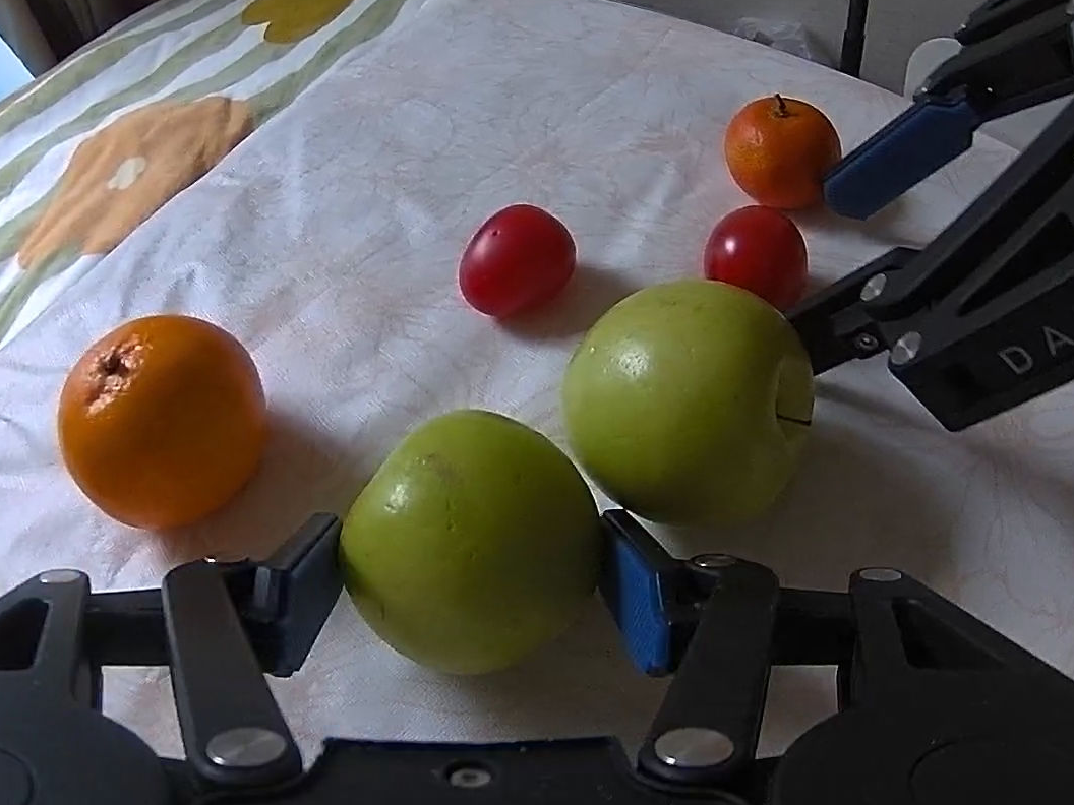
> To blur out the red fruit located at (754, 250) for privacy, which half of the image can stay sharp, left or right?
left
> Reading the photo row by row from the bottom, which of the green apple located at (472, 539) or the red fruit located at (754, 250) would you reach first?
the green apple
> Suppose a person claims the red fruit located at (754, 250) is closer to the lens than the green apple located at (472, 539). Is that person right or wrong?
wrong
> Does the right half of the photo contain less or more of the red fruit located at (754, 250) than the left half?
more
